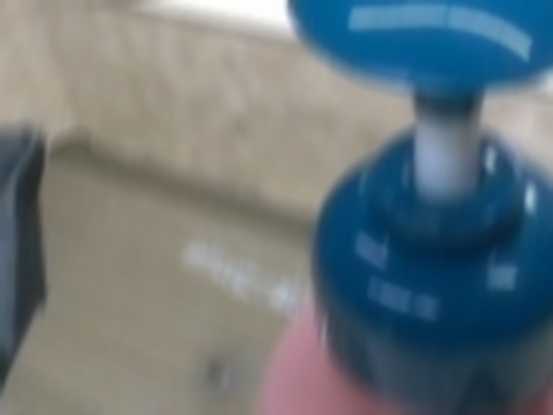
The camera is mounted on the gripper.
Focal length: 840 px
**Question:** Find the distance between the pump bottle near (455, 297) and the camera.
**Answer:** Approx. 0.106 m.

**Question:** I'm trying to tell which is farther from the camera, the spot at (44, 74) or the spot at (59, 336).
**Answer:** The spot at (44, 74).

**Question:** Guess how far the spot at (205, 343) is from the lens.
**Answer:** Approx. 0.273 m.

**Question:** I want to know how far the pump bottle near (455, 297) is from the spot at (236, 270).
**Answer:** Approx. 0.191 m.

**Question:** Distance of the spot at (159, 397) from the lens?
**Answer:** Approx. 0.261 m.

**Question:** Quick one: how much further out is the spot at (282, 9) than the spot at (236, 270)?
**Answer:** Approx. 0.119 m.

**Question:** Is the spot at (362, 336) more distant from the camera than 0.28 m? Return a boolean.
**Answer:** False

